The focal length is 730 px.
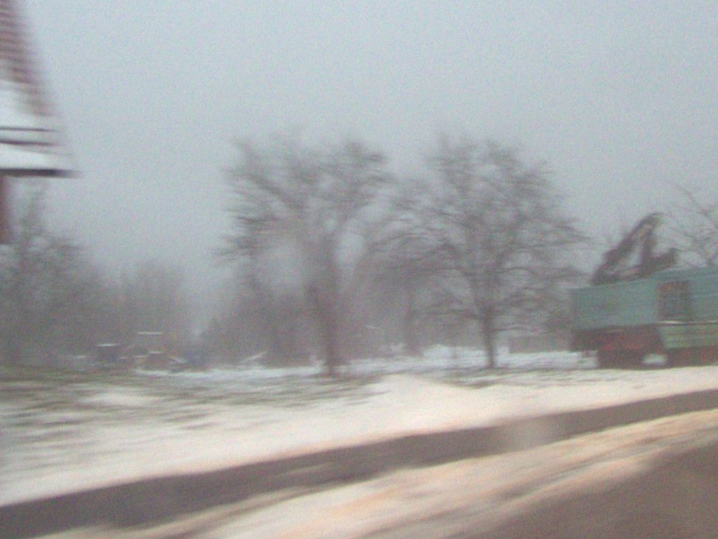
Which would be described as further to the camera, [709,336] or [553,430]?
[709,336]

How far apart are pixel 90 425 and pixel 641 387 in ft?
28.6

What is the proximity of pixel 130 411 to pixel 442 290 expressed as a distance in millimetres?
15013

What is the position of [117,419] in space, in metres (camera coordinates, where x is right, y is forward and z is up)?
(-2.47, 7.25, -1.47)

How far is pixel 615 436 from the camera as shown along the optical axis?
8.42 metres

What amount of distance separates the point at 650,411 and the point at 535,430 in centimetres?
232

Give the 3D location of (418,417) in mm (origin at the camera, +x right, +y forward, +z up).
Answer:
(680, 8426, -1653)

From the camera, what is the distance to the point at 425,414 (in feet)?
28.2

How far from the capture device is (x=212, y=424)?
744cm

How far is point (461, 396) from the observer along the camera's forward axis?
9.61 metres

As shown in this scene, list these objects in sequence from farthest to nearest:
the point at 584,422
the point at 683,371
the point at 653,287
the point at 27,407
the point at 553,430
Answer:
the point at 653,287
the point at 683,371
the point at 584,422
the point at 553,430
the point at 27,407

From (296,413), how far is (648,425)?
4334 millimetres

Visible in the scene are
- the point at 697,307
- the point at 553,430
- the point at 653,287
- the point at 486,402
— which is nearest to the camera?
the point at 553,430

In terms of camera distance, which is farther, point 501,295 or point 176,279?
point 501,295

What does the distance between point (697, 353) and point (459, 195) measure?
6.91 meters

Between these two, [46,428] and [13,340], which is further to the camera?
[13,340]

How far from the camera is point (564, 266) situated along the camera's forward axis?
19.3 m

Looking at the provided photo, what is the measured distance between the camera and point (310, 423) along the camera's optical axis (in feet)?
26.1

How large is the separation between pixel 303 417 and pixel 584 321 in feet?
40.0

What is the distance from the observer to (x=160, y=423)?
7.24 meters

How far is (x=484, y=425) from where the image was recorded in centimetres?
861

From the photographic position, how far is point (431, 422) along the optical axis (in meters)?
8.30

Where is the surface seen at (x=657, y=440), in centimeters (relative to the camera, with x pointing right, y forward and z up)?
(342, 854, -190)
